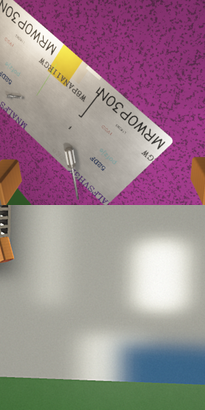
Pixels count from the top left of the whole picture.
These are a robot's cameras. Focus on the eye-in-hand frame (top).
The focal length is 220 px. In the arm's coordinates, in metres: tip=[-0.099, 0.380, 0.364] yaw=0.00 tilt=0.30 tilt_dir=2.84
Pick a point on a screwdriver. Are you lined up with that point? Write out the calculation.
Screwdriver: pixel (71, 165)
Where the gripper would land: (160, 88)
Gap right in the picture ≈ -0.177 m
Gap up in the picture ≈ -0.165 m
Picture right, in the arm's axes = (cos(yaw), sin(yaw)) = (cos(0.00), sin(0.00)) = (1.000, 0.000)
Picture up, in the arm's axes = (-sin(yaw), cos(yaw)) = (0.000, 1.000)
Move = gap right * picture right + gap up * picture up = -0.177 * (1.000, 0.000) + (-0.165) * (0.000, 1.000) = (-0.177, -0.165) m
New position = tip + move = (-0.099, 0.380) + (-0.177, -0.165) = (-0.276, 0.215) m
Length of the move = sqrt((-0.177)^2 + (-0.165)^2) = 0.242 m
Lined up (within 0.02 m)? 0.242 >= 0.02, so no
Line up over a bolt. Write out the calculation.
Bolt: pixel (10, 96)
Where the gripper would land: (160, 88)
Gap right in the picture ≈ -0.322 m
Gap up in the picture ≈ -0.024 m
Picture right, in the arm's axes = (cos(yaw), sin(yaw)) = (cos(0.00), sin(0.00)) = (1.000, 0.000)
Picture up, in the arm's axes = (-sin(yaw), cos(yaw)) = (0.000, 1.000)
Move = gap right * picture right + gap up * picture up = -0.322 * (1.000, 0.000) + (-0.024) * (0.000, 1.000) = (-0.322, -0.024) m
New position = tip + move = (-0.099, 0.380) + (-0.322, -0.024) = (-0.421, 0.356) m
Length of the move = sqrt((-0.322)^2 + (-0.024)^2) = 0.323 m
Lined up before the move (within 0.02 m)? 0.323 >= 0.02, so no
